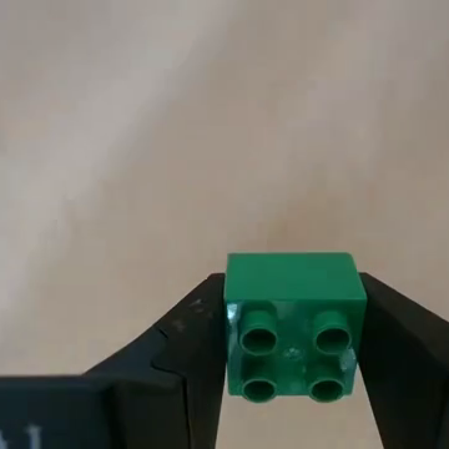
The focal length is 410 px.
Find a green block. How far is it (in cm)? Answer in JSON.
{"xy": [294, 294], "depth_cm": 8.9}
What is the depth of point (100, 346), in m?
0.18
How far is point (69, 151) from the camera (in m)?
0.17
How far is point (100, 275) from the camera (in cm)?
17.7
